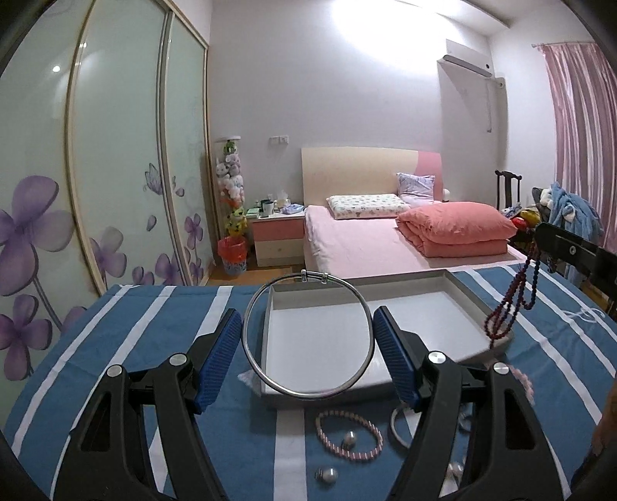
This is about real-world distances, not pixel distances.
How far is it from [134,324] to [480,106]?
3.431 m

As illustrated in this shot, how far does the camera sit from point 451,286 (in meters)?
0.369

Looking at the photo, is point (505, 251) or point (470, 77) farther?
point (470, 77)

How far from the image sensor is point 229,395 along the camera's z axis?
0.706 feet

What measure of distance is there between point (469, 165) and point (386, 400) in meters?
2.901

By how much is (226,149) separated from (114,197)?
4.052 feet

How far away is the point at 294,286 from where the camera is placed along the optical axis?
1.235 feet

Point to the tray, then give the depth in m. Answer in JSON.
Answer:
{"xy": [469, 297], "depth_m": 0.320}

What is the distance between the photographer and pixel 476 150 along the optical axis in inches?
83.13

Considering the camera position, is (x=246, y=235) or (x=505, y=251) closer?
(x=505, y=251)

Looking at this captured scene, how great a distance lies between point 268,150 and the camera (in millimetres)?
2035

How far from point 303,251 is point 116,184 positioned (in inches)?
60.39

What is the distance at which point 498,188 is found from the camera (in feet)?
6.106

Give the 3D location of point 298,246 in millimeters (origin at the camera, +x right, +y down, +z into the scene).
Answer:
(-78, -30, 2027)

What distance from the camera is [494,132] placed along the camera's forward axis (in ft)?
6.654

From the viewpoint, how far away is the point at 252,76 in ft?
5.731

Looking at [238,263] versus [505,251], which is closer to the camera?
[505,251]

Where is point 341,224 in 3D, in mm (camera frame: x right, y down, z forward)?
(242, -184, 1705)
